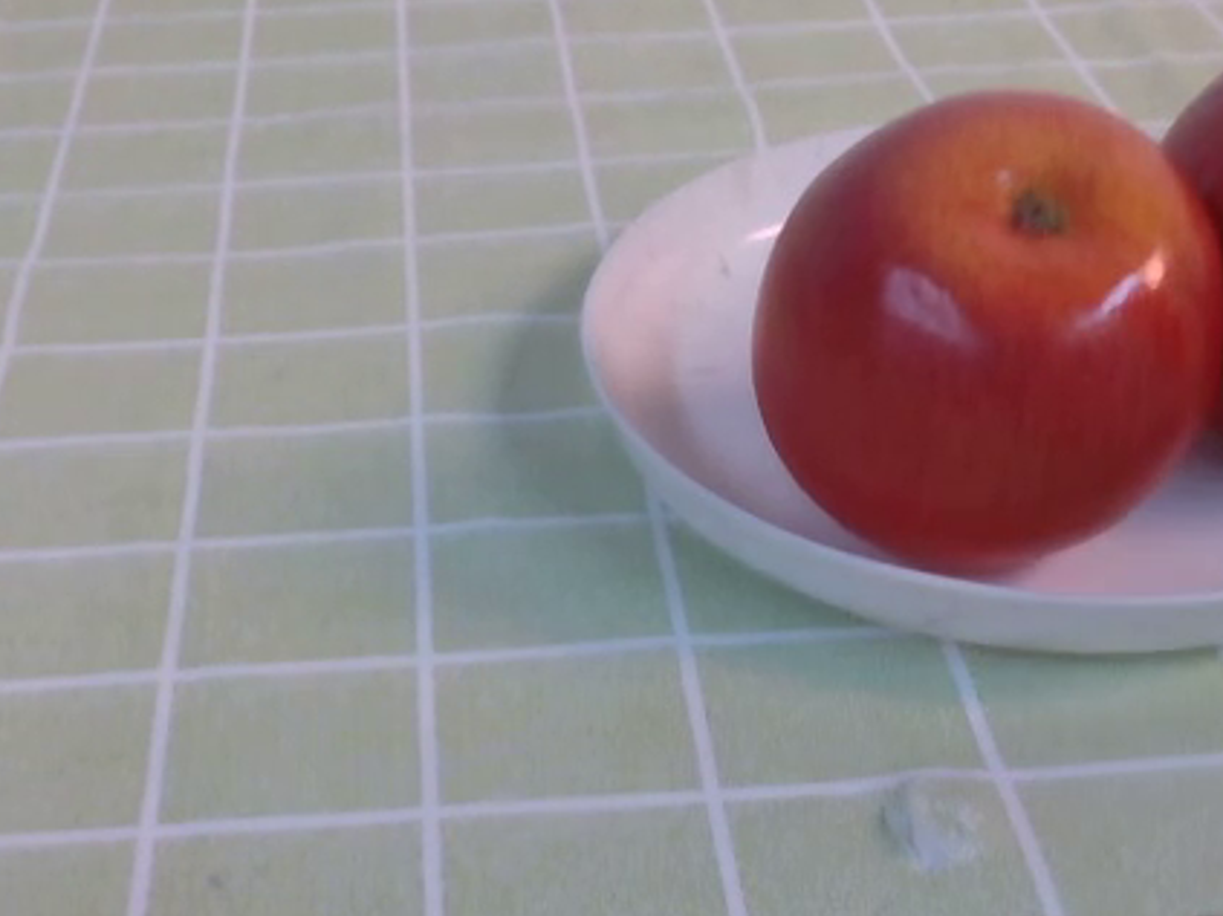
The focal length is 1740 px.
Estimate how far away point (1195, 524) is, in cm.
33.8
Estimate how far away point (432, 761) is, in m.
0.305
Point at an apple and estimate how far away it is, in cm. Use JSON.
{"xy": [990, 336], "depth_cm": 27.9}
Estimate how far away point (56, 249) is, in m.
0.450
